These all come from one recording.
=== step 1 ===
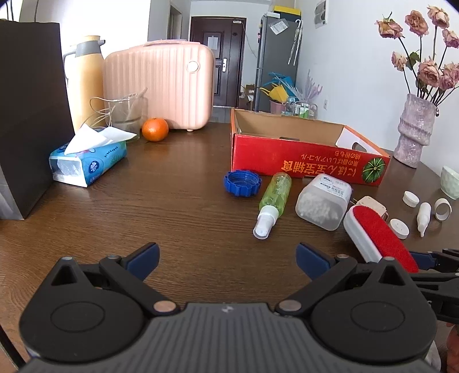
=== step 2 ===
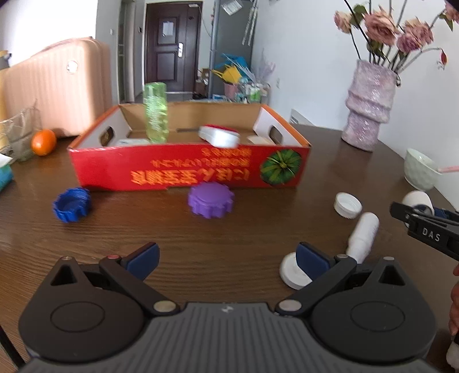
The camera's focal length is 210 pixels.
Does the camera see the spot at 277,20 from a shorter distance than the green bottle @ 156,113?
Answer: nope
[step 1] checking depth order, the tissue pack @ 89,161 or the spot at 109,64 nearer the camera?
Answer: the tissue pack @ 89,161
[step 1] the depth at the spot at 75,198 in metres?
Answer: 0.273 m
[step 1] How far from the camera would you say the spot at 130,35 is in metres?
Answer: 1.949 m
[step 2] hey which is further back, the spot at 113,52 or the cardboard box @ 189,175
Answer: the spot at 113,52
